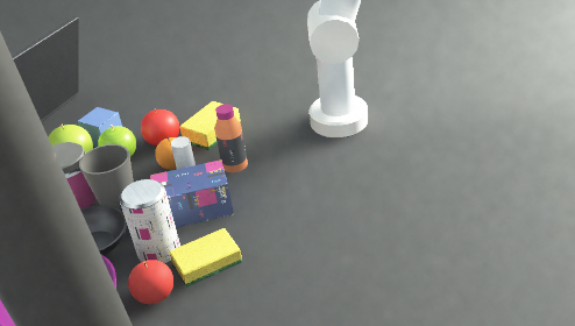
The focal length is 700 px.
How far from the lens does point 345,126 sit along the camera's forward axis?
1.28 meters

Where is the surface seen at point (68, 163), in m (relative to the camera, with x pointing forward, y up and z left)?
(1.157, -0.001, 0.354)

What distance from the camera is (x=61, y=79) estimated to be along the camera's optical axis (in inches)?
56.92

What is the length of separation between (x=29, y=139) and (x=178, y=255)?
0.60 metres

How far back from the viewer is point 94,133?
1.33 metres

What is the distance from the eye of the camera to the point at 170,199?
1113 millimetres

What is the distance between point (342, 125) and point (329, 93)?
0.06 m

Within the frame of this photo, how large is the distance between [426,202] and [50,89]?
0.79 m

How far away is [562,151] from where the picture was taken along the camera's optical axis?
3.932 feet

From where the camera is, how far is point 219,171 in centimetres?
114.9

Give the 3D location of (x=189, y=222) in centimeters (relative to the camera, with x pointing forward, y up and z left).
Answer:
(114.8, -9.7, 15.9)

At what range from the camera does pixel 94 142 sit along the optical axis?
4.438 ft

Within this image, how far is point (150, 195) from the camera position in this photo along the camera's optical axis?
1024 mm

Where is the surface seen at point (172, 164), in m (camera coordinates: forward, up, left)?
(1.247, -0.003, 0.201)

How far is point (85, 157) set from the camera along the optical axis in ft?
3.83
